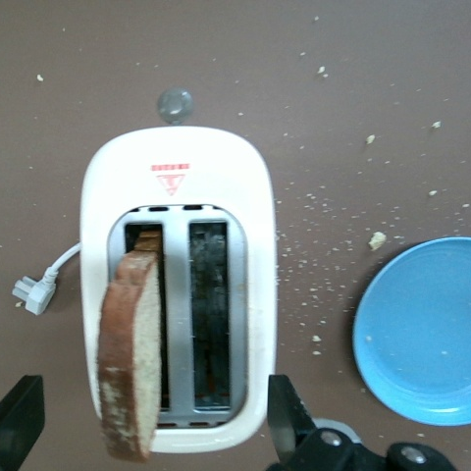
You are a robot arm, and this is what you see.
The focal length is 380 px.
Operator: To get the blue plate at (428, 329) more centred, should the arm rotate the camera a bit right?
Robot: Yes
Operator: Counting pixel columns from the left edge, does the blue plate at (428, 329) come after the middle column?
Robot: Yes
